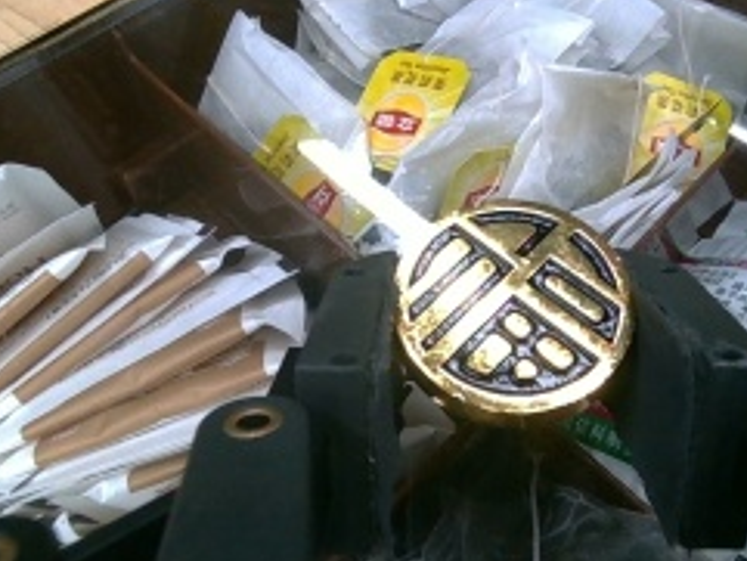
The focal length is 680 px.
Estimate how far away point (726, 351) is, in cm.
7.1
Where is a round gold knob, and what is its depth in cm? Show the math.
Position in the image: (509, 308)
Edge pixels: (401, 313), (630, 313)
Apparent size = 630 - 401 = 229 px
Real size ≈ 2.9 cm
Depth = focal length × real size / apparent size = 680 × 2.9 / 229 = 8.6 cm
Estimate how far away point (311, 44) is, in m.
0.177
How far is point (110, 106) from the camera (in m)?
0.164
